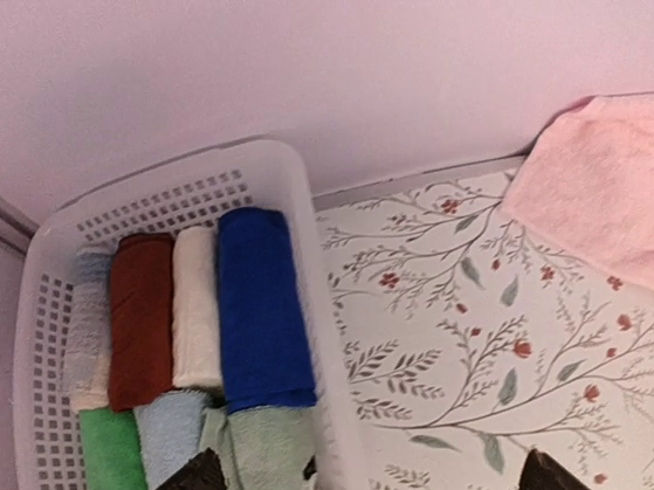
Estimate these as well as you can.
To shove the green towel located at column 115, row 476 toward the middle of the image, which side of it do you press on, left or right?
Left.
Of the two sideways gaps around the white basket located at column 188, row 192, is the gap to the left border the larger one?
No.
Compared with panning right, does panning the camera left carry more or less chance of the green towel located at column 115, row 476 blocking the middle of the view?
More.
